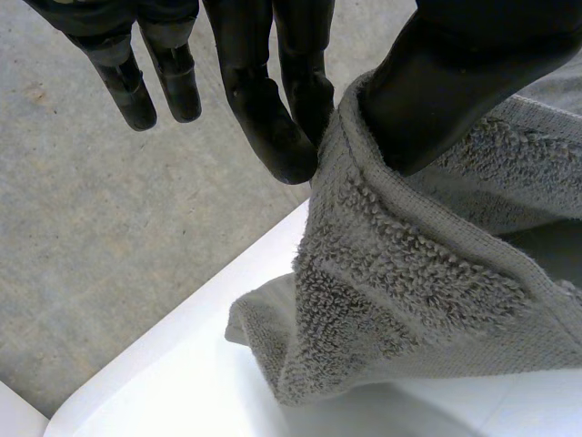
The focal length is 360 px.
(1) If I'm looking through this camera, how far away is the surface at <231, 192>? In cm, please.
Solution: Maybe 68.1 cm.
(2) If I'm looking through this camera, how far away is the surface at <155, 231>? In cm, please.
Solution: Maybe 63.5 cm.
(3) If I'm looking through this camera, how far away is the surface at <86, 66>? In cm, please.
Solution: Maybe 57.0 cm.
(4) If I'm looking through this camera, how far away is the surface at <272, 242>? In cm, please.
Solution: Maybe 63.4 cm.
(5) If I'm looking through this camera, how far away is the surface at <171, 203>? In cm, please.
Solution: Maybe 64.1 cm.
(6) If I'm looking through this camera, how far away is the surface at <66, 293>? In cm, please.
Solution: Maybe 58.8 cm.
